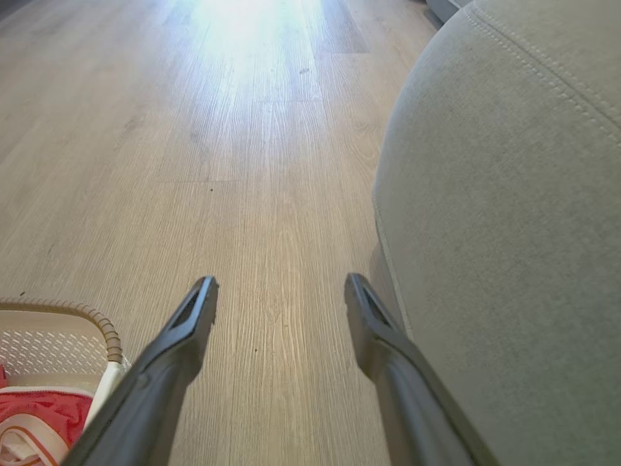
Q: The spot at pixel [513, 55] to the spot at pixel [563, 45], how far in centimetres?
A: Around 2.7 centimeters.
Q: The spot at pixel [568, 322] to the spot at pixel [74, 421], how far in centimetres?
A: Around 42.2 centimeters.
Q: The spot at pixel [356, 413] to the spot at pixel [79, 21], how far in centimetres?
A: Around 173.1 centimeters.
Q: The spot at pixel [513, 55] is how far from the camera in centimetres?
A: Around 21.7 centimeters.
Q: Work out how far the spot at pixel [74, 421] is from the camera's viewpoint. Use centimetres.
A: Around 30.6 centimeters.
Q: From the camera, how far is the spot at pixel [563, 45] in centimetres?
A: Around 19.7 centimeters.
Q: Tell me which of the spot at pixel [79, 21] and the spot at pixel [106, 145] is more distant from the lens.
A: The spot at pixel [79, 21].
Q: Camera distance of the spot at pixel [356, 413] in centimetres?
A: Around 38.2 centimeters.
